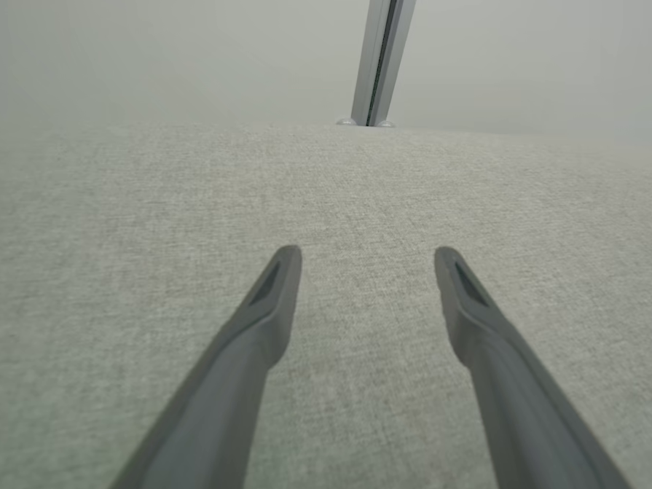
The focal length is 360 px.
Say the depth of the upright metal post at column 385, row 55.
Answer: Around 51.9 cm.
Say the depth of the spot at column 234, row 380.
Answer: Around 7.0 cm.
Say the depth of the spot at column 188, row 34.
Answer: Around 46.1 cm.
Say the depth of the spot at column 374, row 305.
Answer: Around 13.7 cm.
